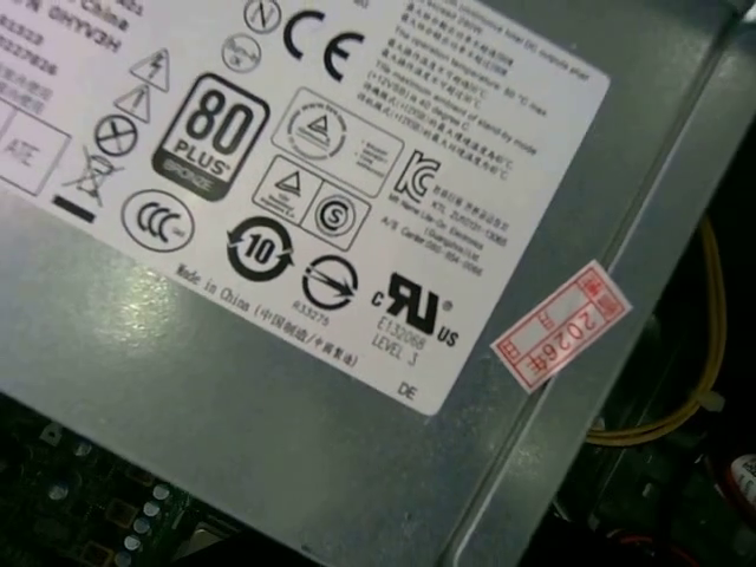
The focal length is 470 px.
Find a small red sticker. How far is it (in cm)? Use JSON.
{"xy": [559, 328], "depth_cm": 5.1}
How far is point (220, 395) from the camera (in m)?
0.05
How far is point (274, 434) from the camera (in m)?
0.05
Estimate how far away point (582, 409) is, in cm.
5.1
